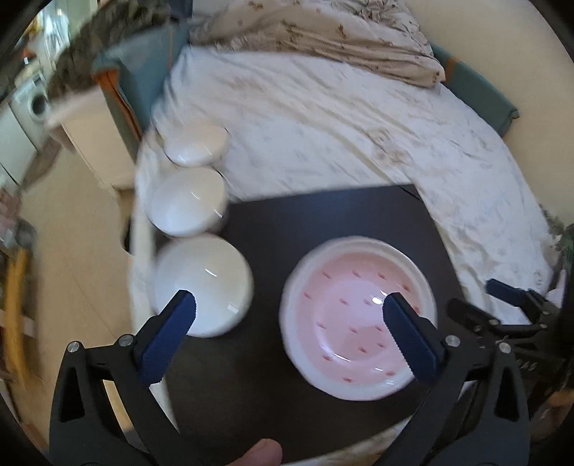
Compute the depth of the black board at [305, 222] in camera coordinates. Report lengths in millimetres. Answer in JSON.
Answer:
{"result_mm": 329}
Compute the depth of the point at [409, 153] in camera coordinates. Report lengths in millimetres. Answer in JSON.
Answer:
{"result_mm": 436}
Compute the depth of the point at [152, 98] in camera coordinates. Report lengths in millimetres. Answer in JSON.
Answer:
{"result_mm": 403}
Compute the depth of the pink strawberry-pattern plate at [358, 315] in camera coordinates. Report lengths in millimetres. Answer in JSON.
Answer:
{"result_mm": 253}
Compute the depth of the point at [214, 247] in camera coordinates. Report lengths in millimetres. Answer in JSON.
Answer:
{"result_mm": 237}
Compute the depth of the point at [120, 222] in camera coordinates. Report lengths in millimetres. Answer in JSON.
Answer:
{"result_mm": 779}
